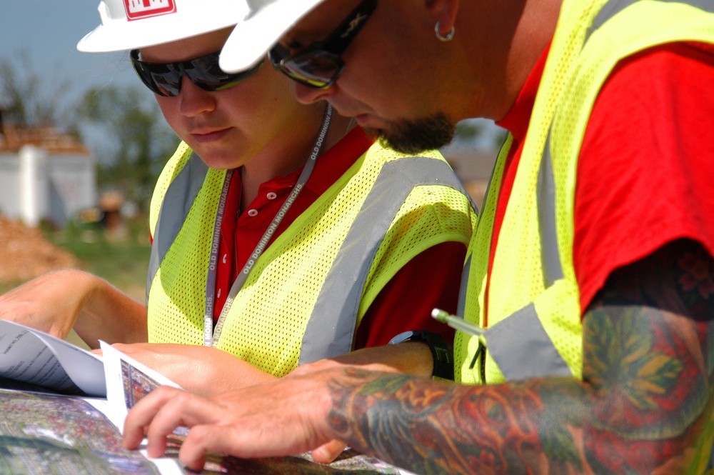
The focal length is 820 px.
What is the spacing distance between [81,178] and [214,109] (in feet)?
97.3

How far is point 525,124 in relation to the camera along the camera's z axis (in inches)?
63.1

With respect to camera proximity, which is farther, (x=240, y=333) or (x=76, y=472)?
(x=240, y=333)

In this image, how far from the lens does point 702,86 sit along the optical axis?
3.79 ft

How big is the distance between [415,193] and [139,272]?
10333mm

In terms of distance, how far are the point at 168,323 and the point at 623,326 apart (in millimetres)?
1619

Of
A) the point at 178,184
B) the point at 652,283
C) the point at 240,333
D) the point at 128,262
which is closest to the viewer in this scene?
the point at 652,283

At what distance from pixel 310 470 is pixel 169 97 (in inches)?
48.7

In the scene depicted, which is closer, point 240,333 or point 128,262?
point 240,333

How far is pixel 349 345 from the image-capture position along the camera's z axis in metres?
2.01

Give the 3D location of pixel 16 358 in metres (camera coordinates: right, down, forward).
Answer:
(-0.75, 0.27, 1.80)

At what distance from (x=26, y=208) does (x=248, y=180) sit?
27.3 m

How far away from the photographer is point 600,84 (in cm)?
122

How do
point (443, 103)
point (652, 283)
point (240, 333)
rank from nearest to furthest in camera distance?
point (652, 283), point (443, 103), point (240, 333)

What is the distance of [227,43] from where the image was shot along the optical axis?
5.28ft

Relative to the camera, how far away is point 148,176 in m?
35.9

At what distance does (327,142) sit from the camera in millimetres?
2371

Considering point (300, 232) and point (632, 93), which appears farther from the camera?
point (300, 232)

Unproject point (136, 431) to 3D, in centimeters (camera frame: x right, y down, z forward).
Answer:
(-38, 34, 142)

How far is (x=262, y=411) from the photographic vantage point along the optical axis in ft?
4.50

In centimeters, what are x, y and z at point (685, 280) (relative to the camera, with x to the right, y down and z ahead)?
(44, 6, 110)

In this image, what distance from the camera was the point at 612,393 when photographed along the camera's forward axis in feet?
3.76

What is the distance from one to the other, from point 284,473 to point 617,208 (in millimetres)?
745
